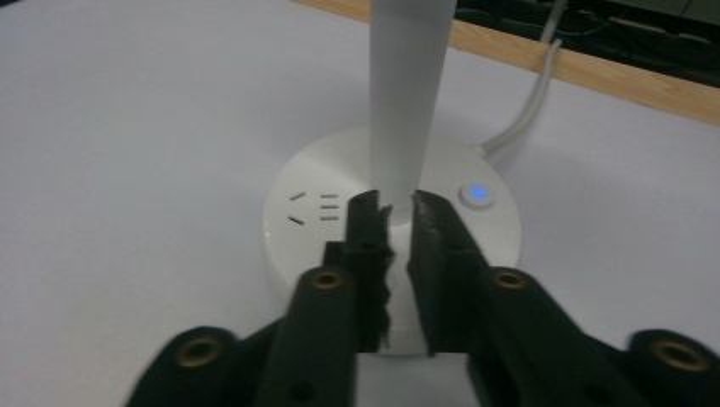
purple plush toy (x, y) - Can't see any purple plush toy
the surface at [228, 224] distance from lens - 19 cm
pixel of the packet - Not visible
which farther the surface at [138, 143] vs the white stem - The surface at [138, 143]
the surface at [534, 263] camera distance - 18 cm
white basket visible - No
